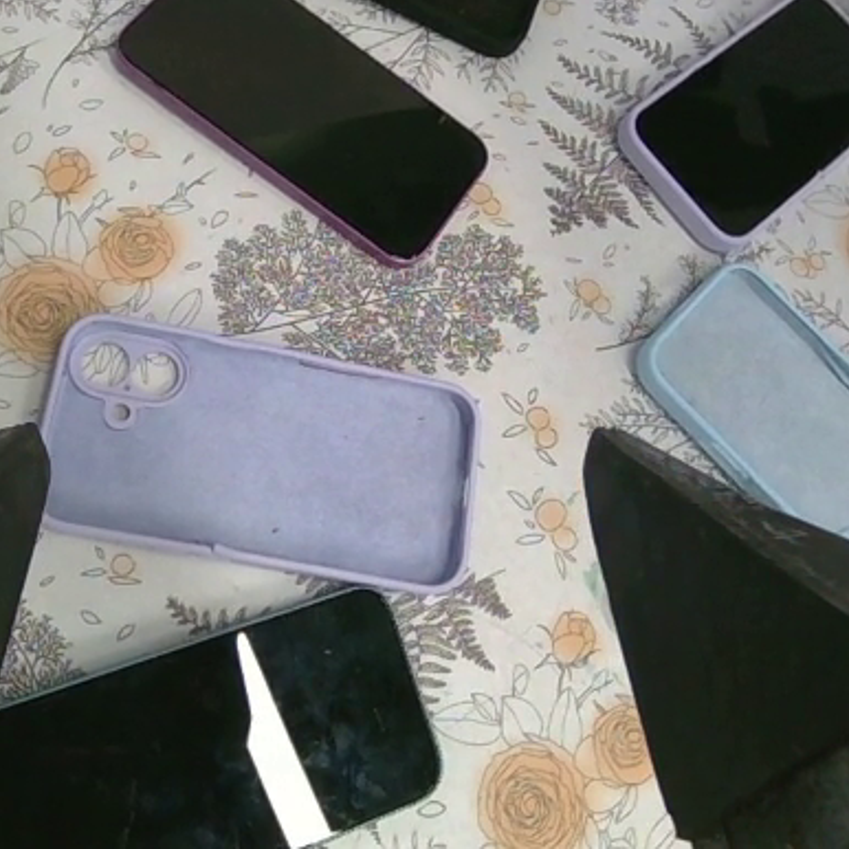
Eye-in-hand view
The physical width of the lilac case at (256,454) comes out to 3 inches.
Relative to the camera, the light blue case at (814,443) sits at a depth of 15 inches.
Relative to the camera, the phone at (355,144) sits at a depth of 15 inches.
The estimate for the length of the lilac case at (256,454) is 6 inches.
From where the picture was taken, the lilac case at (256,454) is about 13 inches away.
